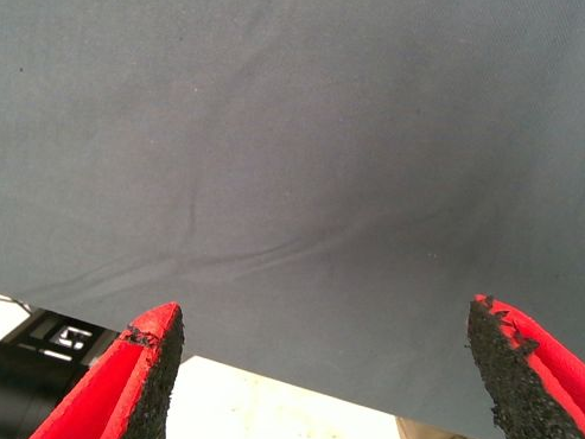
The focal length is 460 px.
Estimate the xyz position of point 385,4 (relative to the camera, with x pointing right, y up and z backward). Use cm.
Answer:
(4.1, 9.5, -19.6)

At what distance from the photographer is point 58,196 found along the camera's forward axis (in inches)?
9.61

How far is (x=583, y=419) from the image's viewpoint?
6.5 centimetres

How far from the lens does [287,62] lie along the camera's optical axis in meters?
0.208

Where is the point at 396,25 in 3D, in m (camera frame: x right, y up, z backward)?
(0.047, 0.087, -0.199)

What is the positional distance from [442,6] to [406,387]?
22.4 cm

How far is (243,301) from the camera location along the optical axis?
27.2 centimetres

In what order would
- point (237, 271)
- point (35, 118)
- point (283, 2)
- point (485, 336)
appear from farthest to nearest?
point (237, 271), point (35, 118), point (283, 2), point (485, 336)

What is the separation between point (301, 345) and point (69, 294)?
0.144m

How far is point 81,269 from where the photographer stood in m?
0.266

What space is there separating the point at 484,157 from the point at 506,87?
3.5 centimetres

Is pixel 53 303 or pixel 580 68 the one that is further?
pixel 53 303

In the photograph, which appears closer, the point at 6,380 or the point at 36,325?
the point at 6,380

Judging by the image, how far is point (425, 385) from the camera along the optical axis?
29.4cm

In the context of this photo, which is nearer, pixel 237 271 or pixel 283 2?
pixel 283 2

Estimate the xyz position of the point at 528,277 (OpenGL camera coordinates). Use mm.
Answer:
(131, -32, -255)

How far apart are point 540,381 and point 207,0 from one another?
0.192 m

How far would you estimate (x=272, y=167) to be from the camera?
0.233m

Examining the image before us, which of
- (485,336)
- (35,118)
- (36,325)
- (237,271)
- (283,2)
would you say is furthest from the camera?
(36,325)

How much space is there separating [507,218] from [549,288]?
0.053 meters

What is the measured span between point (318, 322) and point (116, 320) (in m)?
0.124

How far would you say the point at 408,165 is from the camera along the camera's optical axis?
0.751ft

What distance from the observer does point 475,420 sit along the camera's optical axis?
305 millimetres
